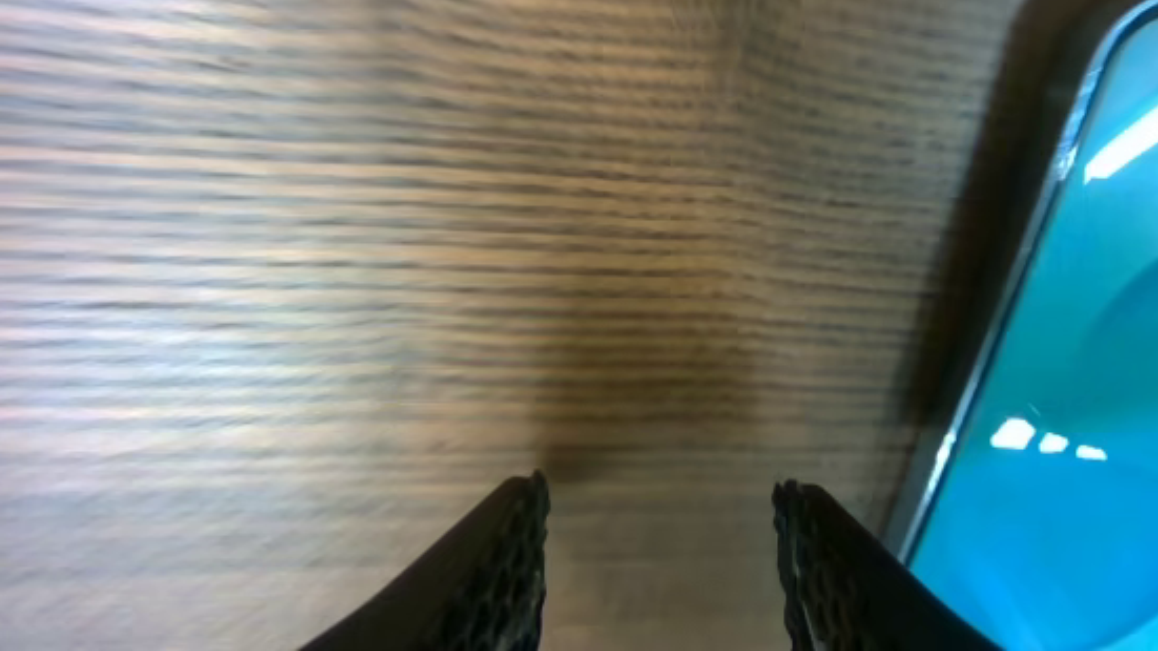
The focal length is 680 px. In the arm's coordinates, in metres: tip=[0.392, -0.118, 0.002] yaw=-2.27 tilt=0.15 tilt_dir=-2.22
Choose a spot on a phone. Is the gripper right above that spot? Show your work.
Phone: pixel (1135, 442)
Spot straight below the gripper: (655, 466)
Error right in the image ≈ 0.076 m
Error up in the image ≈ 0.003 m
Image right, in the arm's axes = (cos(yaw), sin(yaw)) = (cos(-2.27), sin(-2.27)) = (-0.644, -0.765)
Image up, in the arm's axes = (-sin(yaw), cos(yaw)) = (0.765, -0.644)
Move = error right · image right + error up · image up = 0.076 · (-0.644, -0.765) + 0.003 · (0.765, -0.644) = (-0.047, -0.060) m
Target = tip + move = (0.392, -0.118) + (-0.047, -0.060) = (0.345, -0.178) m
Distance to move = √((-0.047)² + (-0.060)²) = 0.076 m
Lined up (within 0.02 m)? 0.076 ≥ 0.02, so no
